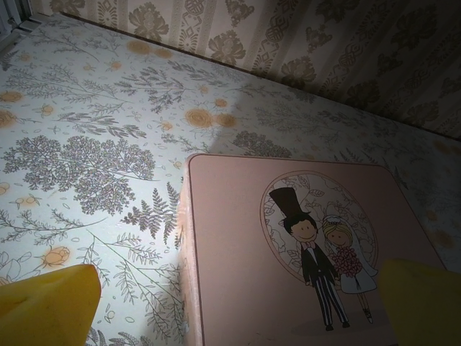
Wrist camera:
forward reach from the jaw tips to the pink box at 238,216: 5.0 inches
